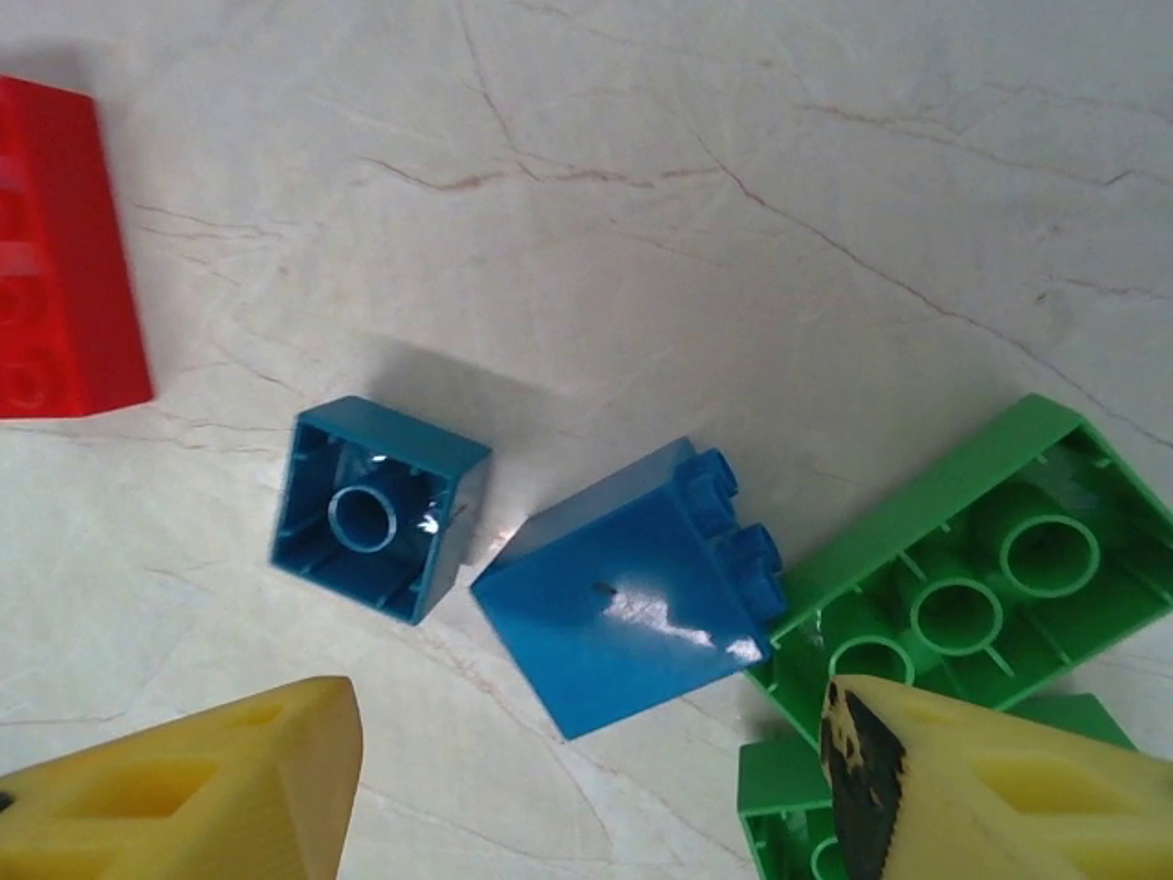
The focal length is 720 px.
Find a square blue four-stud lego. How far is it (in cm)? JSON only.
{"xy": [385, 486], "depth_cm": 13.0}
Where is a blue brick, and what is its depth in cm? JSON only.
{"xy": [629, 596], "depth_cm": 11.1}
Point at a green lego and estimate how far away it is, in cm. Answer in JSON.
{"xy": [1019, 558], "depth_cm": 11.3}
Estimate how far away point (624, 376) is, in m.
0.136
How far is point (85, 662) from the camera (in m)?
0.187
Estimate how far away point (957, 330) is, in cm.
12.1
